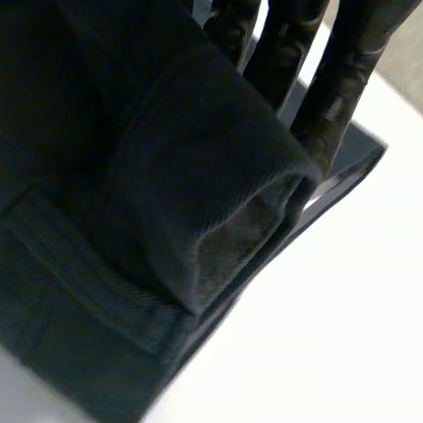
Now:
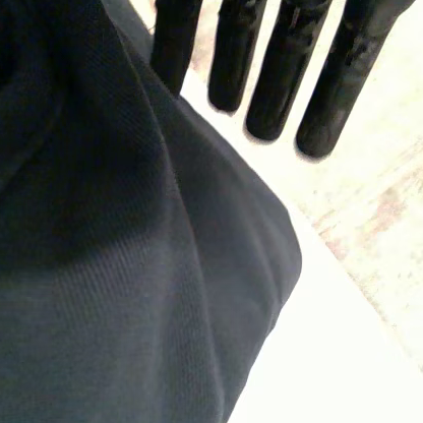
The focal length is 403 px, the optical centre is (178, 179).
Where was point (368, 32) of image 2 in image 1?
on the gripper
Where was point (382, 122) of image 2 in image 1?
out of view
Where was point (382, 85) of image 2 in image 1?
out of view
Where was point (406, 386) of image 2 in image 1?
[415, 135]
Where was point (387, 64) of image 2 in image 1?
out of view
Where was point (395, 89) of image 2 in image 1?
out of view
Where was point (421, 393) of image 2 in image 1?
out of view
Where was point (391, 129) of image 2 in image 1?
out of view
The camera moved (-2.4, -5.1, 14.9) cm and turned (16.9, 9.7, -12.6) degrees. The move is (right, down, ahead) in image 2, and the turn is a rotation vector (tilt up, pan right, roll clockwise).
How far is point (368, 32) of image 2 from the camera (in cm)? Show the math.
Match in image 1: it moves with the camera, so can't triangulate
Depth ~ 10.3 cm
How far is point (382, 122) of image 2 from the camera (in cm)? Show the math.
Match in image 1: out of view, so can't triangulate
Depth ~ 56.5 cm
